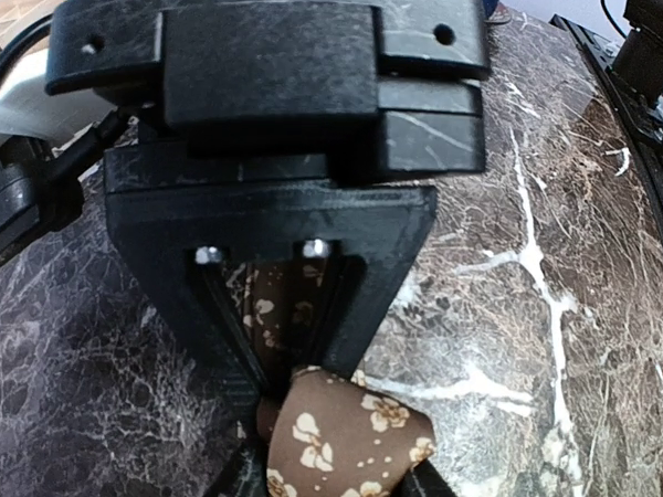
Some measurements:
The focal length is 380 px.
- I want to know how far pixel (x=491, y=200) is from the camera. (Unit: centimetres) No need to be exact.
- 18 cm
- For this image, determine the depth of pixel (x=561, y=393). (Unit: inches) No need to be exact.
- 5 in
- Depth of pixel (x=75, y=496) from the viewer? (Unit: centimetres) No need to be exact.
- 8 cm
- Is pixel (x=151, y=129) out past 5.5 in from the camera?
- no
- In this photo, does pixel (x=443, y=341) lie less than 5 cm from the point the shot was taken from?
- no
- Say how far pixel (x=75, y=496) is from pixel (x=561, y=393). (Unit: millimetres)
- 181 mm
